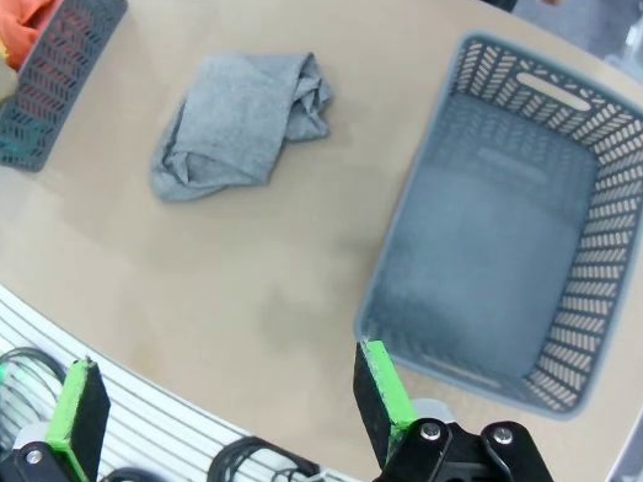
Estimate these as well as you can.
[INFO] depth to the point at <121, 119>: 52.2 centimeters.
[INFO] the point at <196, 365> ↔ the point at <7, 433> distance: 51.1 centimeters.
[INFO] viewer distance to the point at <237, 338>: 48.6 centimeters.
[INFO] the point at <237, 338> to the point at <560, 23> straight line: 155.7 centimeters.
